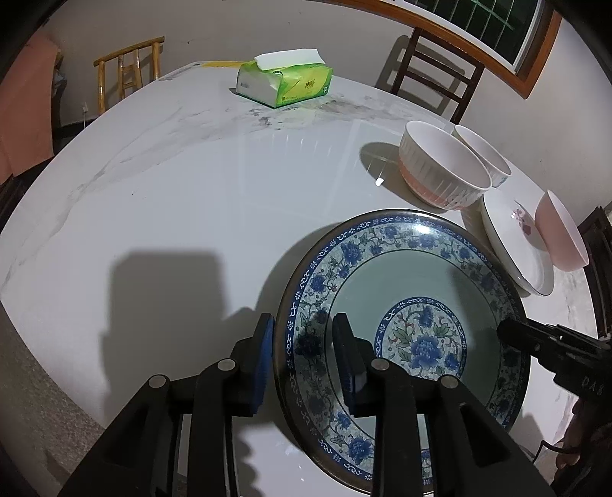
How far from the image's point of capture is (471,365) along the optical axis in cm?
13.2

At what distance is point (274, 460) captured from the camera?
101 mm

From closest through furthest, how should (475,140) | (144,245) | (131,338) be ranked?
(131,338) → (144,245) → (475,140)

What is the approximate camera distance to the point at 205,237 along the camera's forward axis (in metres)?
0.168

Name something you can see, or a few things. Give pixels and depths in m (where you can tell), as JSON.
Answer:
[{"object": "pink bowl", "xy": [562, 233]}, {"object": "round table", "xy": [172, 191], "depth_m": 0.186}, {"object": "blue-and-white floral plate", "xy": [406, 275], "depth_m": 0.156}, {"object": "green tissue pack", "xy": [283, 80], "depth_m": 0.259}, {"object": "rabbit bowl", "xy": [440, 164]}]

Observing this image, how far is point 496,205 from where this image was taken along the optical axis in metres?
0.255

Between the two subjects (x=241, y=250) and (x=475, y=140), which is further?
(x=475, y=140)

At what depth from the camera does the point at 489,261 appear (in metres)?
0.151

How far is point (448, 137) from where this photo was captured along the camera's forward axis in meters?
0.227

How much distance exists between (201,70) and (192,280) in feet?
1.824

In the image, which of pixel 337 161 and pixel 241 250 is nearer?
pixel 241 250

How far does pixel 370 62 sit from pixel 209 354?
1.185 metres

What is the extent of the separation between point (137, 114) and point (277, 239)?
349 mm

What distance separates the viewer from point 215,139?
0.766 feet

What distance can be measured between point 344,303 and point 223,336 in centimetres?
7.8

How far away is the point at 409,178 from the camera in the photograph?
0.213 m

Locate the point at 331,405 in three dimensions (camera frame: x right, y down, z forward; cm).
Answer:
(1.4, 7.6, 10.6)

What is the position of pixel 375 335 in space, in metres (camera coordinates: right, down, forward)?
(0.044, 0.047, 0.137)
